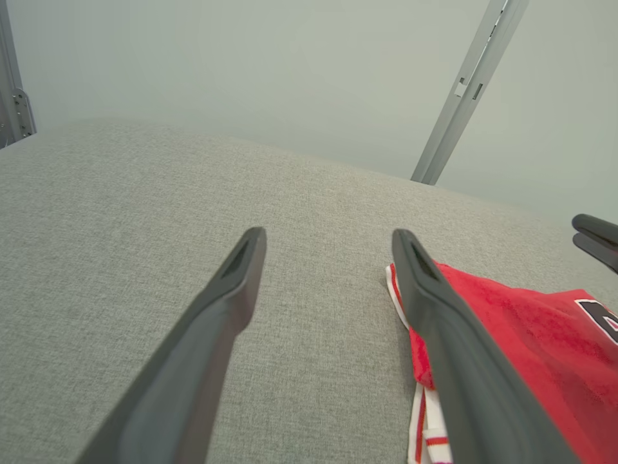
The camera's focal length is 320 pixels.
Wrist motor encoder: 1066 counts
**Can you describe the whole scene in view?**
Two blurry grey gripper fingers reach over a flat surface covered in a speckled grey material. A piece of bright red fabric with white trim lies at the lower right, and the tip of another dark gripper shows at the right edge. Behind the surface is a pale, plain wall or panel with metal framing.

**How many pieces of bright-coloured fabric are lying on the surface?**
One

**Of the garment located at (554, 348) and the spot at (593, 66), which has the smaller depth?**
Going with the garment located at (554, 348).

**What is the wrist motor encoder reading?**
1066 counts

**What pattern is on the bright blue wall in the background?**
The wall isn't bright blue; it's pale and plain.

